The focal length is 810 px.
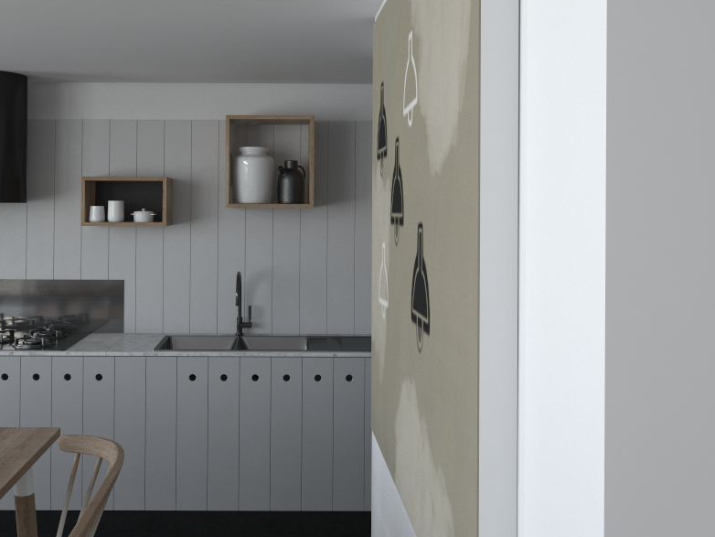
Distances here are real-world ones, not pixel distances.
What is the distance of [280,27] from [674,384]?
245 cm

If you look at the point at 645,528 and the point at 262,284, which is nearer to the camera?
the point at 645,528

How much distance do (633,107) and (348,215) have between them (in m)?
3.67

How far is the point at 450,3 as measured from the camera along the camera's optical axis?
1.34 metres

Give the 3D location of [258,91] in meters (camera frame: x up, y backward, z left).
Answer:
(0.98, -4.43, 0.55)

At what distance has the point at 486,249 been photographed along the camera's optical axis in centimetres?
118

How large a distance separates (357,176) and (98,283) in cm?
157

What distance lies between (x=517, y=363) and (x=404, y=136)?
0.78 m

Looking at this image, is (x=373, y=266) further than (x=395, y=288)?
Yes

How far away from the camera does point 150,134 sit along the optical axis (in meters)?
4.38

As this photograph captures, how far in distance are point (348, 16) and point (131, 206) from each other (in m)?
2.04

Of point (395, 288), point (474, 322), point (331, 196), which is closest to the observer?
point (474, 322)

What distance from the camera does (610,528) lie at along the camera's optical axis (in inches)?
35.6

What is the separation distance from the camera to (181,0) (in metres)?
2.59

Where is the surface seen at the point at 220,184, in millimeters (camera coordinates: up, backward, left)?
(467, -4442, 762)

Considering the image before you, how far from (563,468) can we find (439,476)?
481mm

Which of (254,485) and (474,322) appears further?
(254,485)

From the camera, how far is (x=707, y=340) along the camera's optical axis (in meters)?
0.90

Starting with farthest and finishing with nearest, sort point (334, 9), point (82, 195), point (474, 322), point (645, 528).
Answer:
point (82, 195) → point (334, 9) → point (474, 322) → point (645, 528)

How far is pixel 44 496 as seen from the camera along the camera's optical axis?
12.8 feet

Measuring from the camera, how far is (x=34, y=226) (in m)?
4.36

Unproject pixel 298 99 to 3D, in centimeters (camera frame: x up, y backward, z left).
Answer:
(95, -445, 33)

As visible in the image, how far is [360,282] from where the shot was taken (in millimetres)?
4561
